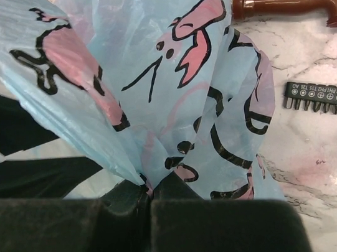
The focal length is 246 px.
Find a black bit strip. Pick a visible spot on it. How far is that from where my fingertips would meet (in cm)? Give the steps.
Where the fingertips would meet: at (157, 158), depth ≈ 14.9 cm
Black bit strip: at (325, 97), depth ≈ 20.6 cm
Forward = object depth - fingertip depth = 20.6 - 14.9 = 5.7 cm
Right of the fingertips ≈ 14.1 cm
Down from the fingertips ≈ -4.4 cm
Total distance = sqrt(forward^2 + right^2 + down^2) = sqrt(5.7^2 + 14.1^2 + (-4.4)^2) = 15.8 cm
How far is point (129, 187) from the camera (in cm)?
9.2
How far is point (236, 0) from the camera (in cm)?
21.4
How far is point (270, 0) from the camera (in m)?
0.206
